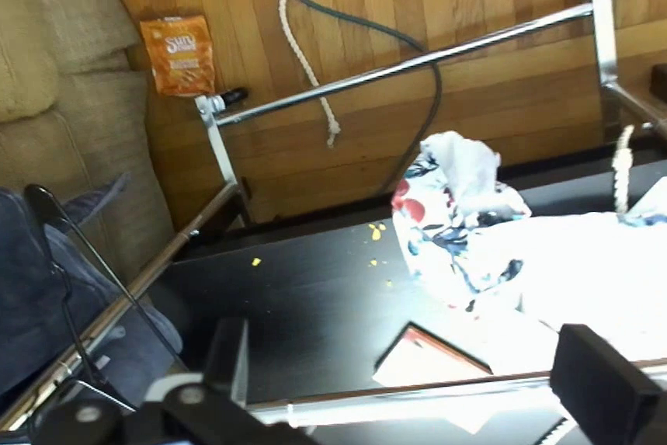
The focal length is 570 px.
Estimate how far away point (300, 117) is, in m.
1.19
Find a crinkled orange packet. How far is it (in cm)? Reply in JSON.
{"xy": [178, 55], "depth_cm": 117.6}
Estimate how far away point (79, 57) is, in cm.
102.4
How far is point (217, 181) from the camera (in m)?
1.30
